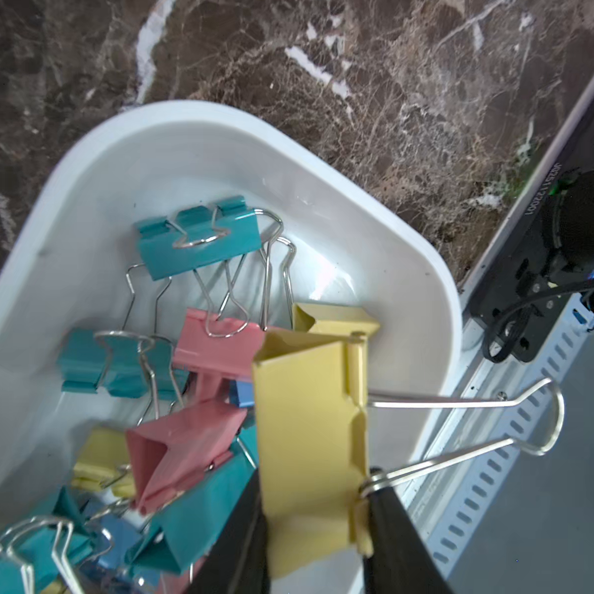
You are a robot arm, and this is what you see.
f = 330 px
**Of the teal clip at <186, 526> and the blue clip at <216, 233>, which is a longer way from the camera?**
blue clip

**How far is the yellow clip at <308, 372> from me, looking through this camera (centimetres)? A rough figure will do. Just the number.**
7

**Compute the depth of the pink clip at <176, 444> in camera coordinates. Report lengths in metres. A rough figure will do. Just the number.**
0.12

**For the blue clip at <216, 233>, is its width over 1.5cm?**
yes

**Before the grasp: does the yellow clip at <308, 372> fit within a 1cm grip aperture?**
no

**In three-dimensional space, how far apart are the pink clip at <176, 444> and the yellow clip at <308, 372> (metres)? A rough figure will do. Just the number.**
0.08

